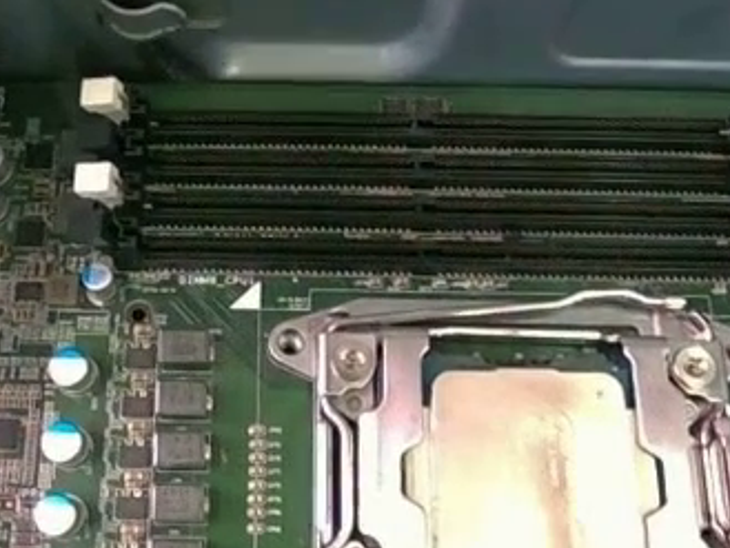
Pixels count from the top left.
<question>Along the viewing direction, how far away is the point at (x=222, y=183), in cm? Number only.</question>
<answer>19.3</answer>
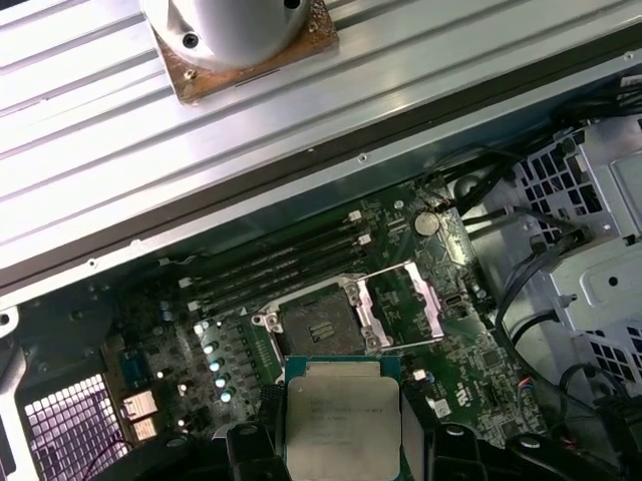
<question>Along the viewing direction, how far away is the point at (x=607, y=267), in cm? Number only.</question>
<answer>24.9</answer>
